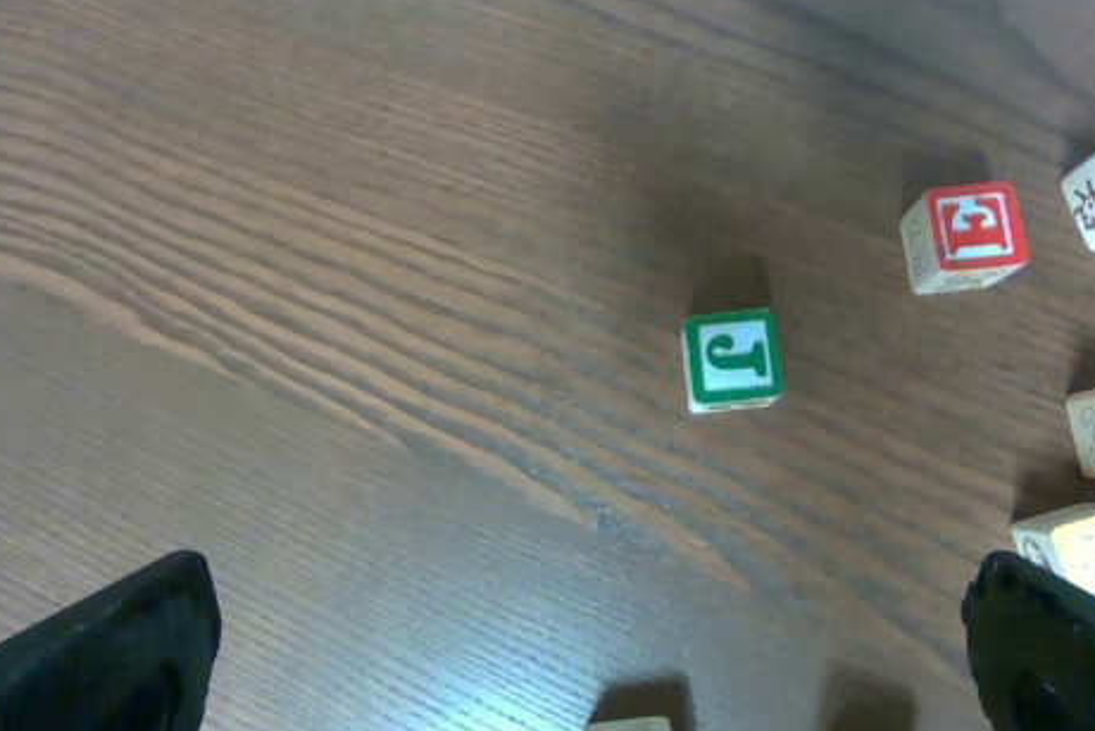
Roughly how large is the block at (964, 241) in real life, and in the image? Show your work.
Actual size ≈ 3.5 cm
Opposite edges: (955, 186), (972, 287)
Apparent size = √((972 − 955)² + (287 − 186)²) = 102 px
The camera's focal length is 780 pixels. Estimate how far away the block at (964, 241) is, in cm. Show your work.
Depth = focal length × actual size ÷ apparent size = 780 × 3.5 ÷ 102 = 26.8 cm
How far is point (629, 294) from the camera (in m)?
0.299
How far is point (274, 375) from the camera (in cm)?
30.6
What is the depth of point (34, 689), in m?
0.069
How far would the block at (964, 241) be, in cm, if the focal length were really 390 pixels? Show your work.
Depth = focal length × actual size ÷ apparent size = 390 × 3.5 ÷ 102 = 13.4 cm
